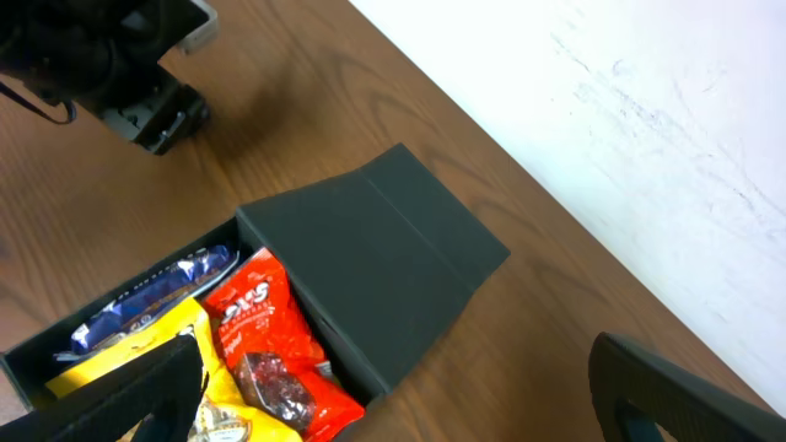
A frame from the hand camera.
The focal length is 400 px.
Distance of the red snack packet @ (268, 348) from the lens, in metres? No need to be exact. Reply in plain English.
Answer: The camera is separated from the red snack packet @ (268, 348) by 0.31 m.
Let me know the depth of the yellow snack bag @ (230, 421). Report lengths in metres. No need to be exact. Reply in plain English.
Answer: The camera sees the yellow snack bag @ (230, 421) at a depth of 0.28 m.
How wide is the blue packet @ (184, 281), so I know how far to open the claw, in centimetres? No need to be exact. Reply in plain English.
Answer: Measured across, the blue packet @ (184, 281) comes to 3 cm.
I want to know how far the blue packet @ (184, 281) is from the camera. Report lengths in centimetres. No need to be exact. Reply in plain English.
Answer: In this image, the depth of the blue packet @ (184, 281) is roughly 32 cm.
